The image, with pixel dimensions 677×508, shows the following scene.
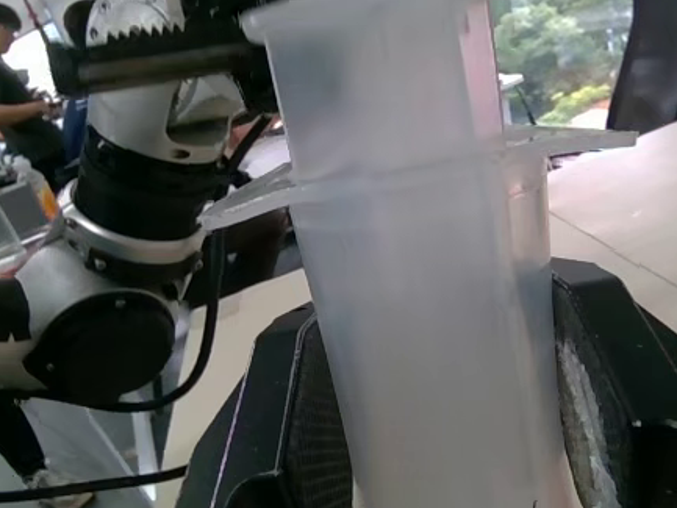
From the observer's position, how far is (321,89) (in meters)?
0.07

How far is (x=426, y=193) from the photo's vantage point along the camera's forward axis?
0.07m

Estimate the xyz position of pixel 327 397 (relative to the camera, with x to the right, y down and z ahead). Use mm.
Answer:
(-1, 19, 81)

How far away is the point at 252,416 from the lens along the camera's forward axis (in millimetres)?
67

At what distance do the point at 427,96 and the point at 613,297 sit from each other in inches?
1.29

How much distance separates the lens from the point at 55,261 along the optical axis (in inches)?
11.55

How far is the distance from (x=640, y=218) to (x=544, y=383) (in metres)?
0.51

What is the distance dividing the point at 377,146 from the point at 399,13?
1.5 centimetres

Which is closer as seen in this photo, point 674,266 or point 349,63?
point 349,63

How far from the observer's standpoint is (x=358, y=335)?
8.0cm

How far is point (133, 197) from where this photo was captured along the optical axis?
27.1 cm

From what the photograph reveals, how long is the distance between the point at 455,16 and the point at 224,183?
223mm

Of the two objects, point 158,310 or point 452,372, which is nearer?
point 452,372

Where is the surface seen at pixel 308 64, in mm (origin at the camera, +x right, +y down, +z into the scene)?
(-3, -22, 74)

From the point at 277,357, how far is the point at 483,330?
2.6 cm

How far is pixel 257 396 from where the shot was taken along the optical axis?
0.230 ft

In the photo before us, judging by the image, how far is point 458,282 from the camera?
0.07 meters

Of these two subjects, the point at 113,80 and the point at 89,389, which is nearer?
the point at 113,80

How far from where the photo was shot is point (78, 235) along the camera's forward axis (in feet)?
0.94

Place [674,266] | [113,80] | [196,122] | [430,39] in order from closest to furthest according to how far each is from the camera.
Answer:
[430,39], [113,80], [196,122], [674,266]

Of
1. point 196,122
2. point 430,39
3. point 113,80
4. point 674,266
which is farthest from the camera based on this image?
point 674,266

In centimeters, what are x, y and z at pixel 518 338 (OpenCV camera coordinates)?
(2.3, 1.1, 7.8)

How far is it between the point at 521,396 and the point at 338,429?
25mm
